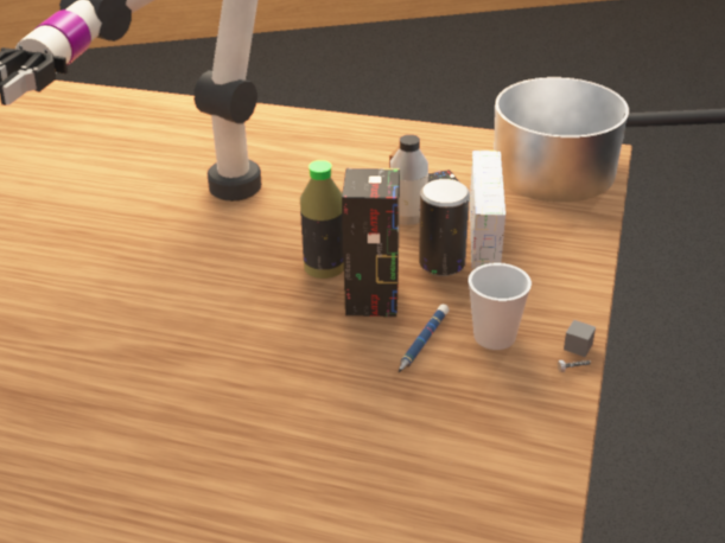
Seen from the camera, of the pot seen at (573,115) and the marker seen at (424,337) the further one is the pot.
Of the two, the block seen at (579,338) and pixel (657,347), the one nearest the camera is the block seen at (579,338).
Of the two, pixel (563,112) and the bottle seen at (322,223), the one nearest the camera is the bottle seen at (322,223).
Relative to the camera, pixel (42,85) sits at a depth of one hundred eleven centimetres.
In camera coordinates, pixel (30,240) has a depth of one hundred forty-two centimetres.
The distance between the camera and pixel (425,251) comes out to one hundred thirty-two centimetres.
The camera sees pixel (577,372) at a depth of one hundred seventeen centimetres.
